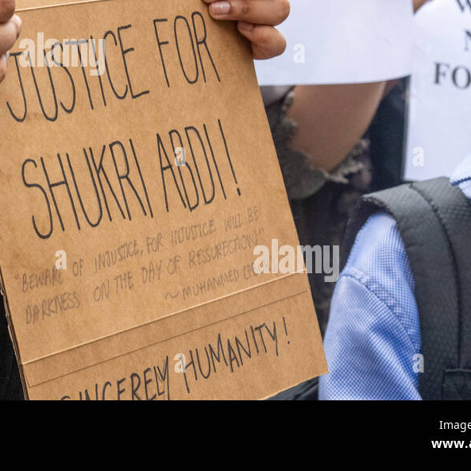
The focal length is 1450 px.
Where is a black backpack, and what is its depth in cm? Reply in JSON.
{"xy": [440, 287], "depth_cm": 130.5}
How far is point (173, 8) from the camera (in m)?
1.171
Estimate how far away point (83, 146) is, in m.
1.115
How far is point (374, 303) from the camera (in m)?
1.327
